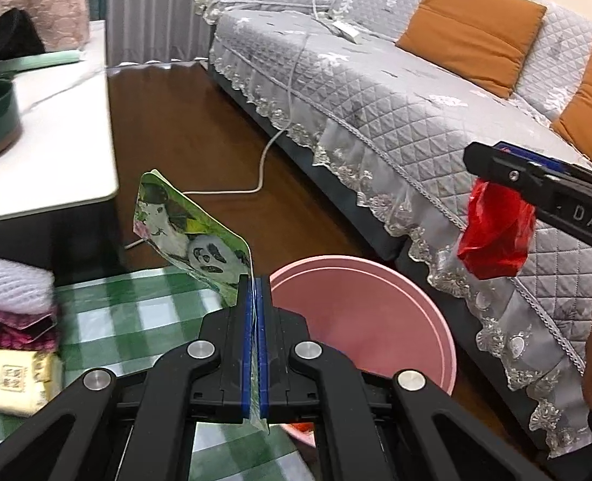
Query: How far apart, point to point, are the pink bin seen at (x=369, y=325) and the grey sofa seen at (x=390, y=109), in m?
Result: 0.417 meters.
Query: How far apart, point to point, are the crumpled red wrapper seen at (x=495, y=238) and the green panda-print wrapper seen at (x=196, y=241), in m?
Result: 0.163 meters.
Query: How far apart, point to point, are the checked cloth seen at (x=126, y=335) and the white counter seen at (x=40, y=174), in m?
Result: 0.165 meters.
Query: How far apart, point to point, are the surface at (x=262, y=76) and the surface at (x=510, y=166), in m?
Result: 1.042 meters.
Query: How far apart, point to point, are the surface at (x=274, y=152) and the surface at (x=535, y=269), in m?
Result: 0.914 meters.
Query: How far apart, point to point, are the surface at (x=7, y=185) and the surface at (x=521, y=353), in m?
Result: 0.727 meters.
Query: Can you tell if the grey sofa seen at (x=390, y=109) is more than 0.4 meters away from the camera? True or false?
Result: True.
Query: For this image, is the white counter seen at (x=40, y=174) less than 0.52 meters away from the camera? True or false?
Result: True.
